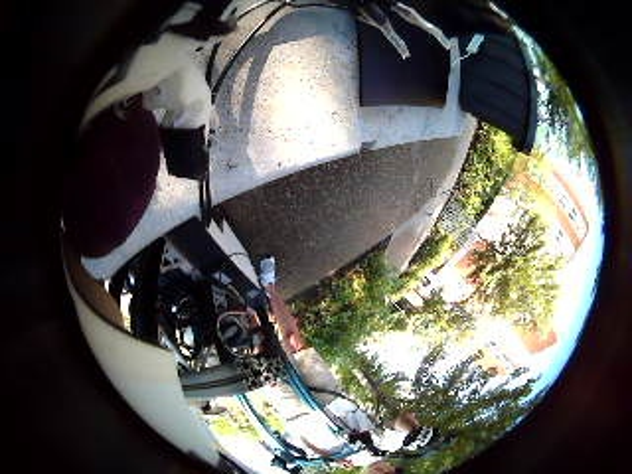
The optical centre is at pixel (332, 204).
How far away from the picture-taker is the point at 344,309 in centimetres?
157.4

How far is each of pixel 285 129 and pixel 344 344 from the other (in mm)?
1912

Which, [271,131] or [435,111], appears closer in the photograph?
[271,131]

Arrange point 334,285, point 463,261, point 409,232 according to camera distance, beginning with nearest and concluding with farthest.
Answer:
point 334,285 < point 409,232 < point 463,261

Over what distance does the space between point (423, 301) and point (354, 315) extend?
555.9 centimetres

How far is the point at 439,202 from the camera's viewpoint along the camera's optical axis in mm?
2881

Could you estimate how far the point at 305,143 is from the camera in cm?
18.5

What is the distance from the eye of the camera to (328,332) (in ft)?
4.564

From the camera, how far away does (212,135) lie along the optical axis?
0.371ft

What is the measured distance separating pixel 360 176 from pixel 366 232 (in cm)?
71.2

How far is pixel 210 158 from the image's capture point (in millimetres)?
128

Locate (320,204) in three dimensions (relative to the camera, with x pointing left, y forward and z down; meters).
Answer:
(0.061, 0.951, -0.095)

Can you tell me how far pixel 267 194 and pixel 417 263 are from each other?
574.8 cm

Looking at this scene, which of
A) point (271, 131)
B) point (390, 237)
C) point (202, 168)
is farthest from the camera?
point (390, 237)

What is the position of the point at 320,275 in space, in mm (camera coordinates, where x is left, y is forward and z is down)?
(103, 1555, 611)

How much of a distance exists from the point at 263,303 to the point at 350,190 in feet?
2.903

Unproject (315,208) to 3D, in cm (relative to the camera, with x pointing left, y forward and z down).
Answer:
(9.9, 94.3, -6.9)

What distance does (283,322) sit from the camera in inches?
26.58

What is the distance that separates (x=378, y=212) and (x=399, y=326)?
6512 mm

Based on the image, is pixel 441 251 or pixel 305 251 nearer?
pixel 305 251

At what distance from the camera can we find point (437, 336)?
388.7cm

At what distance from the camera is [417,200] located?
6.364ft

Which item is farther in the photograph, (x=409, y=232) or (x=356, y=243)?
(x=409, y=232)
